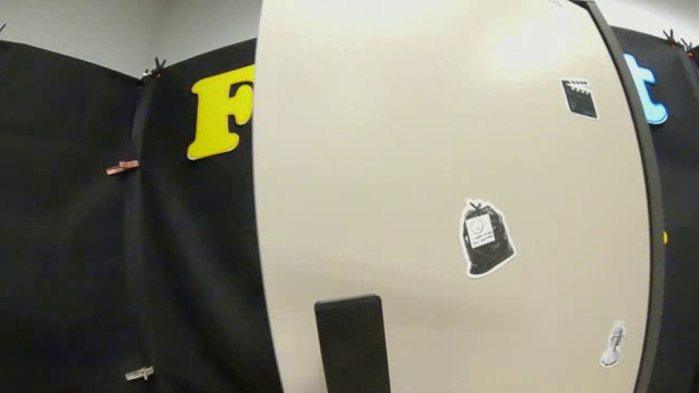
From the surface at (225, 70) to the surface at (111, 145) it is 47.0 centimetres.
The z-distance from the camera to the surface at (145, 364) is 86.9 centimetres.
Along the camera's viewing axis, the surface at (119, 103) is 107.4 centimetres out.
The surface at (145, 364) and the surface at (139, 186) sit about 64.3 centimetres from each other.
